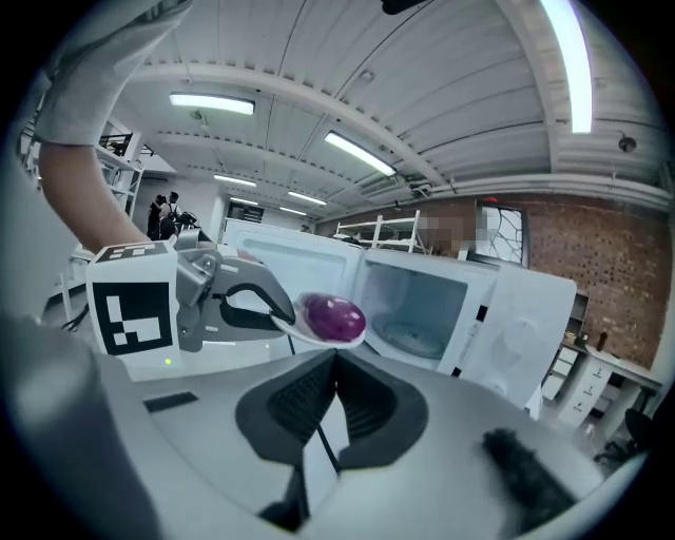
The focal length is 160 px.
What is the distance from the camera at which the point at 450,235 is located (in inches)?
89.26

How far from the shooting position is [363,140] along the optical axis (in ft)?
6.57

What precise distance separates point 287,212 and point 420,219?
3677 millimetres

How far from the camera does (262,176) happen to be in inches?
146.29

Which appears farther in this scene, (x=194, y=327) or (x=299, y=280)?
(x=299, y=280)

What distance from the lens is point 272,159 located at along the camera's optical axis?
281.2 cm

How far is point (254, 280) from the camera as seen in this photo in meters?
0.15

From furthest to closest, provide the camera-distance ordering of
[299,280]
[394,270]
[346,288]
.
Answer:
[394,270] > [346,288] > [299,280]

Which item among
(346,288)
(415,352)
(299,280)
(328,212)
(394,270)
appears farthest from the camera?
(328,212)

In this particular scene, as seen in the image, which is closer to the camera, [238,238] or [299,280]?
[238,238]

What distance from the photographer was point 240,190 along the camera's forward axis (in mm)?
4208

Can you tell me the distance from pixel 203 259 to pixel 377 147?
9.290 ft

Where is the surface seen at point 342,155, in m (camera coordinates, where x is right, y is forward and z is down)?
(0.058, 2.487, -2.056)

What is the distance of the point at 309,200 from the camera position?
441.0cm

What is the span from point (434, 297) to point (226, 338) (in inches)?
21.74

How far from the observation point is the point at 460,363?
0.18 meters

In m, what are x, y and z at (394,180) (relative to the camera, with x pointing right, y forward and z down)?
(1.025, 2.605, -1.641)

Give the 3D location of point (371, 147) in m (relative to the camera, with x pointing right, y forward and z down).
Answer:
(0.514, 2.108, -1.937)

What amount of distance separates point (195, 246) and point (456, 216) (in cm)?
308.5

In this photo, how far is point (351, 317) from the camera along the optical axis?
0.493 ft

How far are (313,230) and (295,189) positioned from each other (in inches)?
51.67

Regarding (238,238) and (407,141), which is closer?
(238,238)

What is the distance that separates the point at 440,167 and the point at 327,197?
2971mm
